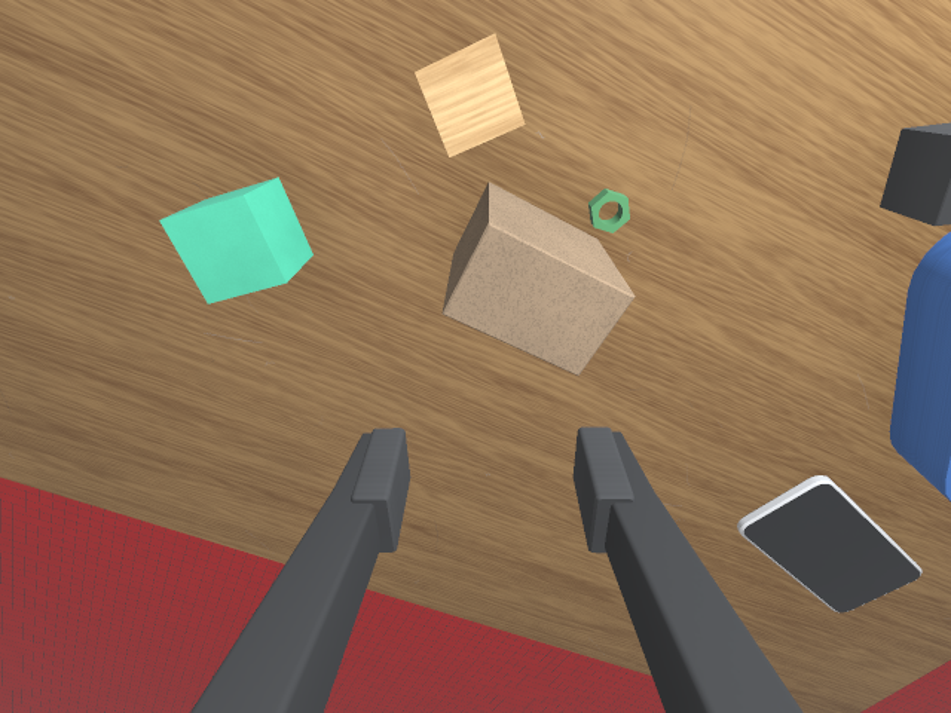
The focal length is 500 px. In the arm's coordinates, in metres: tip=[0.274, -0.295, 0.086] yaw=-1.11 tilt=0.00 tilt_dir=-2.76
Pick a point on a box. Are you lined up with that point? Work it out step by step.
Box: pixel (534, 282)
Going straight down, the gripper lands at: (489, 271)
Offset right in the picture ≈ 0.019 m
Offset up in the picture ≈ -0.005 m
Picture right, in the arm's axes = (cos(yaw), sin(yaw)) = (cos(-1.11), sin(-1.11)) = (0.445, -0.896)
Picture up, in the arm's axes = (-sin(yaw), cos(yaw)) = (0.896, 0.445)
Move = offset right × picture right + offset up × picture up = 0.019 × (0.445, -0.896) + (-0.005) × (0.896, 0.445) = (0.004, -0.019) m
New position = tip + move = (0.274, -0.295) + (0.004, -0.019) = (0.278, -0.314) m
Length of the move = √(0.004² + (-0.019)²) = 0.019 m
Lined up (within 0.02 m)? 0.019 < 0.02, so yes
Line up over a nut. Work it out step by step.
Nut: pixel (617, 219)
Going straight down, the gripper lands at: (489, 271)
Offset right in the picture ≈ 0.070 m
Offset up in the picture ≈ 0.001 m
Picture right, in the arm's axes = (cos(yaw), sin(yaw)) = (cos(-1.11), sin(-1.11)) = (0.445, -0.896)
Picture up, in the arm's axes = (-sin(yaw), cos(yaw)) = (0.896, 0.445)
Move = offset right × picture right + offset up × picture up = 0.070 × (0.445, -0.896) + 0.001 × (0.896, 0.445) = (0.032, -0.062) m
New position = tip + move = (0.274, -0.295) + (0.032, -0.062) = (0.306, -0.357) m
Length of the move = √(0.032² + (-0.062)²) = 0.070 m
Lined up before moving (within 0.02 m)? 0.070 ≥ 0.02, so no
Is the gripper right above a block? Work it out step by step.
Block: pixel (239, 241)
Going straight down, the gripper lands at: (489, 271)
Offset right in the picture ≈ -0.120 m
Offset up in the picture ≈ 0.004 m
Picture right, in the arm's axes = (cos(yaw), sin(yaw)) = (cos(-1.11), sin(-1.11)) = (0.445, -0.896)
Picture up, in the arm's axes = (-sin(yaw), cos(yaw)) = (0.896, 0.445)
Move = offset right × picture right + offset up × picture up = -0.120 × (0.445, -0.896) + 0.004 × (0.896, 0.445) = (-0.050, 0.109) m
New position = tip + move = (0.274, -0.295) + (-0.050, 0.109) = (0.224, -0.186) m
Length of the move = √((-0.050)² + 0.109²) = 0.120 m
Lined up (within 0.02 m)? 0.120 ≥ 0.02, so no
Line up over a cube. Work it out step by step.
Cube: pixel (471, 95)
Going straight down, the gripper lands at: (489, 271)
Offset right in the picture ≈ -0.007 m
Offset up in the picture ≈ 0.063 m
Picture right, in the arm's axes = (cos(yaw), sin(yaw)) = (cos(-1.11), sin(-1.11)) = (0.445, -0.896)
Picture up, in the arm's axes = (-sin(yaw), cos(yaw)) = (0.896, 0.445)
Move = offset right × picture right + offset up × picture up = -0.007 × (0.445, -0.896) + 0.063 × (0.896, 0.445) = (0.053, 0.034) m
New position = tip + move = (0.274, -0.295) + (0.053, 0.034) = (0.327, -0.261) m
Length of the move = √(0.053² + 0.034²) = 0.063 m
Lined up before moving (within 0.02 m)? 0.063 ≥ 0.02, so no
